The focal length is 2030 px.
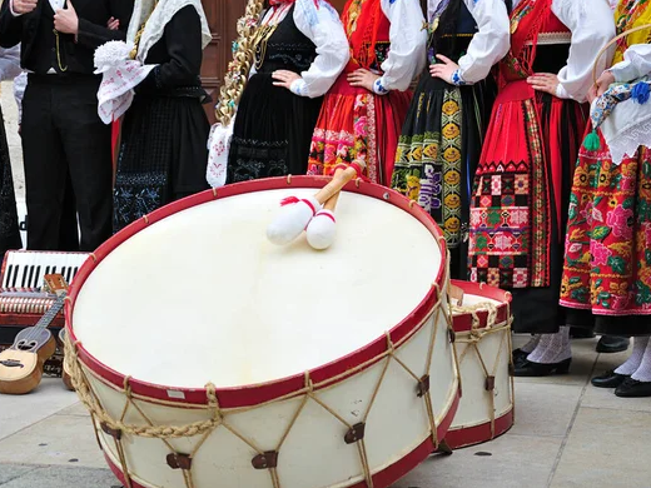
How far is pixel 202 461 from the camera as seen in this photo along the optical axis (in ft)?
13.5

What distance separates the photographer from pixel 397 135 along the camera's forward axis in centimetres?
870

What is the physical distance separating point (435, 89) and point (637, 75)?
6.88 ft

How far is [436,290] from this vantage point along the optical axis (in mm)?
4329

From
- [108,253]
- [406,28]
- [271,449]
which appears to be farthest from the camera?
[406,28]

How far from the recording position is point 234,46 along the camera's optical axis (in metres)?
9.44

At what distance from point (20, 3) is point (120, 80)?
2.48 feet

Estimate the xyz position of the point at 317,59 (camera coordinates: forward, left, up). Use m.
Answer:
(8.72, 0.03, 0.79)

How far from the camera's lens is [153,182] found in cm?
933

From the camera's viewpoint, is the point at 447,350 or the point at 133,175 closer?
the point at 447,350

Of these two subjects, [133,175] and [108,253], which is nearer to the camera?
[108,253]

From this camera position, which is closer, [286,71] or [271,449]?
[271,449]

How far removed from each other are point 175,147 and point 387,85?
1.35m

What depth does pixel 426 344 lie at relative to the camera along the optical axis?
4365mm

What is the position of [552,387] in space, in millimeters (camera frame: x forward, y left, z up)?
(7089, -794, -501)

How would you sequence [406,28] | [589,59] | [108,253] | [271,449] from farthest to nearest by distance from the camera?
[406,28] → [589,59] → [108,253] → [271,449]

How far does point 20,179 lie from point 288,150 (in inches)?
186

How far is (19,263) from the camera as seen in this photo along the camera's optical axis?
7938mm

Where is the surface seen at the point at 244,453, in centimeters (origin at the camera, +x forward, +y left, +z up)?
(406, 16, -42)

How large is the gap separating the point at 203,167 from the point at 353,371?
5497mm

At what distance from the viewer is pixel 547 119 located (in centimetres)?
734

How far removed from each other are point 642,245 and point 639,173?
25 cm

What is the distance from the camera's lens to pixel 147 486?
14.3ft
